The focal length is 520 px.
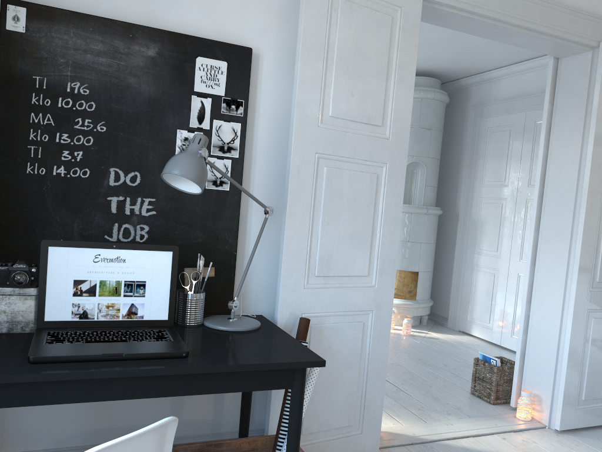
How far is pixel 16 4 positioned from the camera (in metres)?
1.89

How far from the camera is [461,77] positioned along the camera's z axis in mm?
5828

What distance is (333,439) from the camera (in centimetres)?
251

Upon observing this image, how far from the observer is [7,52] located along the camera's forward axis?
1894mm

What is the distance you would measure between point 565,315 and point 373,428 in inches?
57.4

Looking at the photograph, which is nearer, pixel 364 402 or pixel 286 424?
pixel 286 424

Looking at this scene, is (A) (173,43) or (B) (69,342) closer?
(B) (69,342)

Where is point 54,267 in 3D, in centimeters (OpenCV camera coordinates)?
(-81, 11, 172)

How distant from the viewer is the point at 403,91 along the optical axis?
8.28ft

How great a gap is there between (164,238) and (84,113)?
57cm

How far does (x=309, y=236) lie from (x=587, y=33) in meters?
2.12

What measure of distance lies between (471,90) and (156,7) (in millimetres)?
4545

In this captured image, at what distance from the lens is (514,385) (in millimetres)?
3503

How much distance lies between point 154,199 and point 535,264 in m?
2.52

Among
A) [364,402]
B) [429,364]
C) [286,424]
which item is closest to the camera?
[286,424]

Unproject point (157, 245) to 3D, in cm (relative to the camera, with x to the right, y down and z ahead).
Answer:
(-51, 4, 184)

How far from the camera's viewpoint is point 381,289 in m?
2.57

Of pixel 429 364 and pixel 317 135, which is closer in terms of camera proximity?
pixel 317 135

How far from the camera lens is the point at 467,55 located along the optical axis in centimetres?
503

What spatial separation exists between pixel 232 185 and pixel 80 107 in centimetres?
67

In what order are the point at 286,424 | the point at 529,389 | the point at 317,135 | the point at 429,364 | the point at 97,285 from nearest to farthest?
the point at 97,285, the point at 286,424, the point at 317,135, the point at 529,389, the point at 429,364

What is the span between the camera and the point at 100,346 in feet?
5.17

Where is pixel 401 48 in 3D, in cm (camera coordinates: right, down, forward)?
(48, -89, 249)
